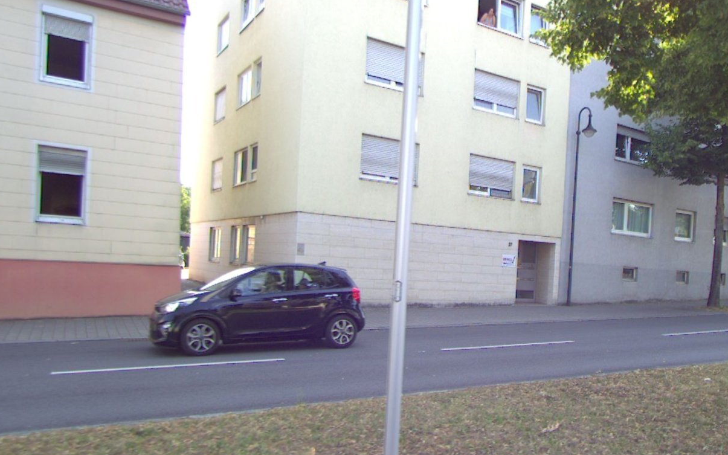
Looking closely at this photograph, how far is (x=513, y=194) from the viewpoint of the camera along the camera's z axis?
19.8 meters

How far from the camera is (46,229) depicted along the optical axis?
13868 mm

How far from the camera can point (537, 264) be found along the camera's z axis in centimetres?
2152

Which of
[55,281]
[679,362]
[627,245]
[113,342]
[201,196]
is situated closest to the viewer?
[679,362]

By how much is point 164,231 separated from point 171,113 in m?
2.67

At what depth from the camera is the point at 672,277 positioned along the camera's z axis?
80.0ft

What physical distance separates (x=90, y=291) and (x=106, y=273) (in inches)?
19.1

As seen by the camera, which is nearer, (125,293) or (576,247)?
(125,293)

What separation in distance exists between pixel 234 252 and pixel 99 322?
906 centimetres

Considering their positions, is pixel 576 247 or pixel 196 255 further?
pixel 196 255

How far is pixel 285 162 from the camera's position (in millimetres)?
17095

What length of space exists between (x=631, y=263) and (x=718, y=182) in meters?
4.46

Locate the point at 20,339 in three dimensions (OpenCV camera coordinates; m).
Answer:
(-5.86, 1.88, 11.04)

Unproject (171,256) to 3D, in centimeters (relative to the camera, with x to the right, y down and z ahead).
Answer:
(-452, 70, 1493)

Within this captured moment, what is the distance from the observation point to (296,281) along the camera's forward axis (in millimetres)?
11672

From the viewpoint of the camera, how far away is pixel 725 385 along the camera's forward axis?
20.4 ft

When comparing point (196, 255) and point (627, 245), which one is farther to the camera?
point (196, 255)

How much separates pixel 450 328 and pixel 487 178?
24.5 feet

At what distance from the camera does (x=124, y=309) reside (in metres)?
14.4

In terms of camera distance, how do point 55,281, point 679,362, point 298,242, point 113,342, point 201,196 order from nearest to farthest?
point 679,362 → point 113,342 → point 55,281 → point 298,242 → point 201,196

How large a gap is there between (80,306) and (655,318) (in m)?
14.8

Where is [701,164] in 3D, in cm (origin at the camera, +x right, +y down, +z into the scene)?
(1247, -231, 2082)

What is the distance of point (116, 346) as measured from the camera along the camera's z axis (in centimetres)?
1031
